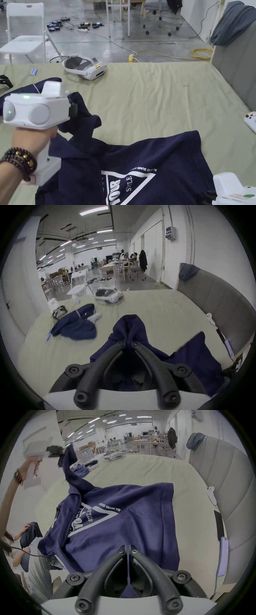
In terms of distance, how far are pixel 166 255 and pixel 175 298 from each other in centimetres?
187.9

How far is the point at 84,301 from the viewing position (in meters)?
0.72

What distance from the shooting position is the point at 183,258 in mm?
1165

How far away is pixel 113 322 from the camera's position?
1.554 feet

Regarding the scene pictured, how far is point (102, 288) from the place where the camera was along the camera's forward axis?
707 mm

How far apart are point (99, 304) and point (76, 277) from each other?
1278 mm

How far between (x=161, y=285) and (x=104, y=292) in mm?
2281

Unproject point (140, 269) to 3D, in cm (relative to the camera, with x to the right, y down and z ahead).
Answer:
(47.3, -143.3, 262.9)

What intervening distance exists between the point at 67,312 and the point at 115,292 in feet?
1.68

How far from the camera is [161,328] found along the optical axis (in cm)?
42.0

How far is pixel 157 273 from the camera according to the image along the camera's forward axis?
248.9 cm

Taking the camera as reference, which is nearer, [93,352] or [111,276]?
[93,352]

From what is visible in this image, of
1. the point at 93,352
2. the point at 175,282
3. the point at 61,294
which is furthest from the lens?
the point at 61,294

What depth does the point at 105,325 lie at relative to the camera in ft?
1.49

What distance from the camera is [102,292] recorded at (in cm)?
68.8

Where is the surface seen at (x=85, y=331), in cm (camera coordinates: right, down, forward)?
(-24.0, 13.7, 37.5)

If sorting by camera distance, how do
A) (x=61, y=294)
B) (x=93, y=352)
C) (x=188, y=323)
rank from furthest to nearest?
1. (x=61, y=294)
2. (x=188, y=323)
3. (x=93, y=352)

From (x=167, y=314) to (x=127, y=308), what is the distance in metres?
0.31

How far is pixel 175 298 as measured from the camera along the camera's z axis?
716mm

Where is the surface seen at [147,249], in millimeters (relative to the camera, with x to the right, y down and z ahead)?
(929, -2742, 2798)

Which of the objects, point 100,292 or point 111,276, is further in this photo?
point 111,276

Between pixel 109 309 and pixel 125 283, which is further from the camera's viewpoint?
pixel 125 283

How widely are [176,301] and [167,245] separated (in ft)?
6.66
